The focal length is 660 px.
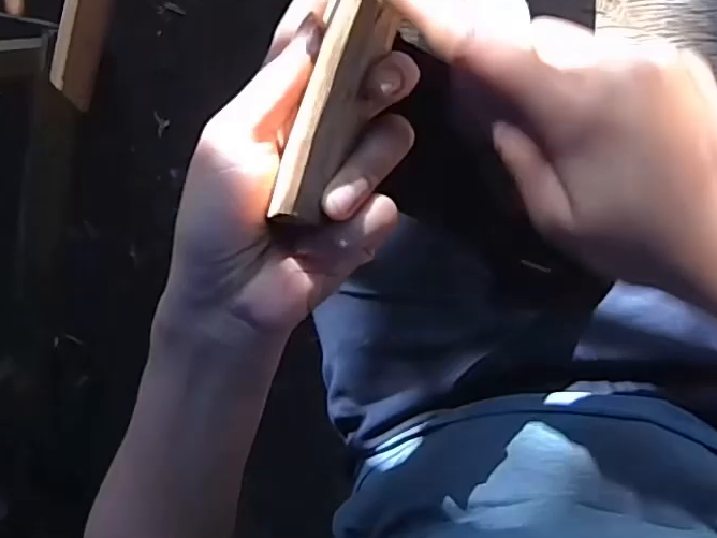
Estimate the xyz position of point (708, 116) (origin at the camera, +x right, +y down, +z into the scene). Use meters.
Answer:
(0.119, -0.048, 0.197)

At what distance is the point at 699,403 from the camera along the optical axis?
365 mm

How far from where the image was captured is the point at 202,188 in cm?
23.5

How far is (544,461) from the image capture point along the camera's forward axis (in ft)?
1.133

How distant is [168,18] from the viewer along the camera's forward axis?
1.154 m

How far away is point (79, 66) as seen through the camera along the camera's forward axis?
40.7 cm

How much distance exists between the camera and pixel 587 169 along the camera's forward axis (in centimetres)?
19.3

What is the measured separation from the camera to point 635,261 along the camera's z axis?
20.2cm

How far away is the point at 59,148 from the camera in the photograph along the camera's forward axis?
1218 millimetres

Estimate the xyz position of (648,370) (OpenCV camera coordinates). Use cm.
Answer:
(17.9, 6.9, 38.3)

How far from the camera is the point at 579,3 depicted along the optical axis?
12.58 inches
